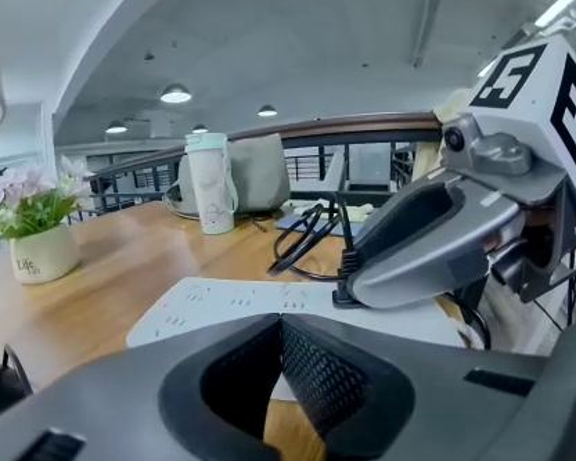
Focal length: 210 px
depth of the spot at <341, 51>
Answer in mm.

The spot at <341, 51> sits about 3309 millimeters away.

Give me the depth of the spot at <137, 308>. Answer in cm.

It's 19.1 centimeters away.

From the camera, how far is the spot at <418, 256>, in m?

Its depth is about 0.096 meters.

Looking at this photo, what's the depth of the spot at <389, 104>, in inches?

I'd say 170.9 inches.

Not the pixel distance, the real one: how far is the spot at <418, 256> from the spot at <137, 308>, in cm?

I get 25.5 centimeters.

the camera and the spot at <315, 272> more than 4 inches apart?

Yes

